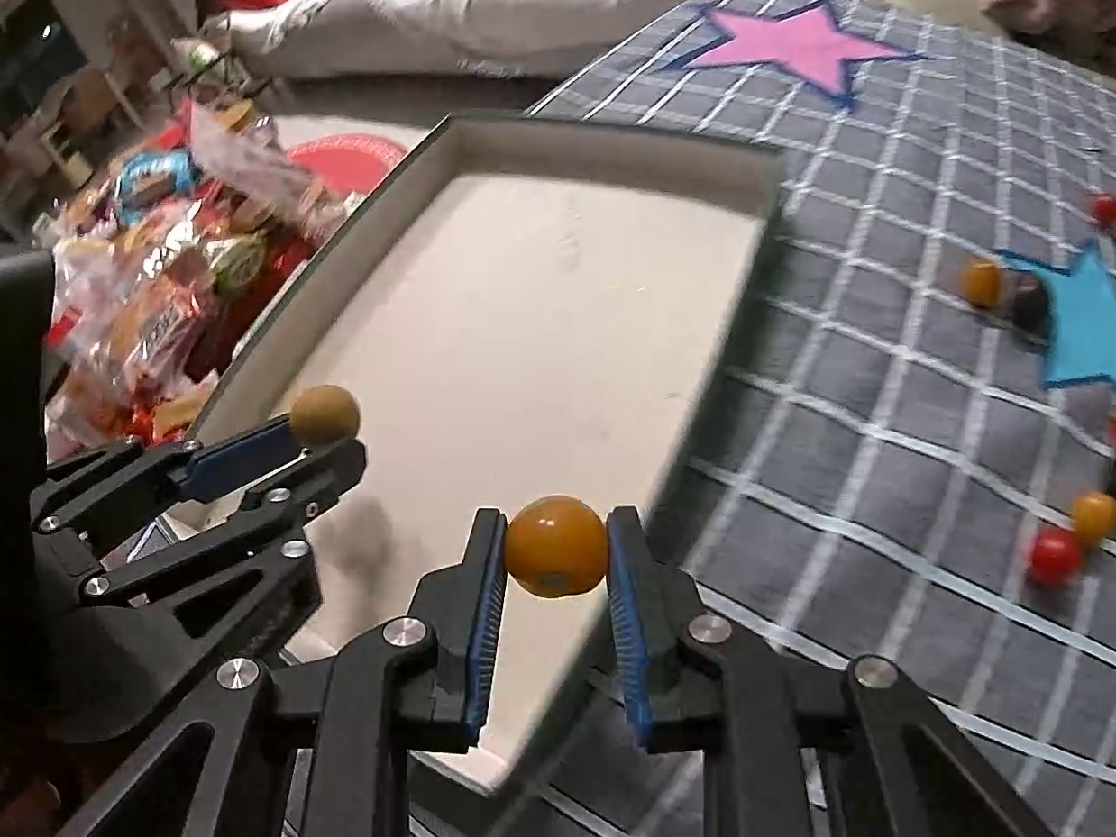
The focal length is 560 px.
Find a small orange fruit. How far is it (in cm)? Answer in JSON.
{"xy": [553, 538], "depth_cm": 10.9}
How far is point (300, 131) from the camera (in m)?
1.871
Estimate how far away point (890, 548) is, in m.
0.162
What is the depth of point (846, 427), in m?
0.191
